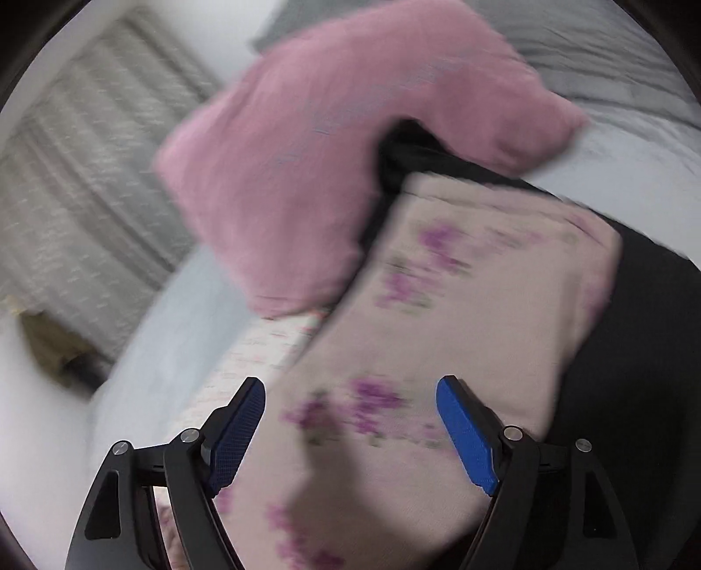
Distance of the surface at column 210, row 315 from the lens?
About 487 mm from the camera.

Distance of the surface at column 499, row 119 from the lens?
About 229 mm from the camera.

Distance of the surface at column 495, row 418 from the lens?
About 79 mm from the camera.

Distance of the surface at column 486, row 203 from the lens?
About 151 mm from the camera.

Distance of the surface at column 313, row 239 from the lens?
About 272 mm from the camera.

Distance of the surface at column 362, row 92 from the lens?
About 223 mm from the camera.

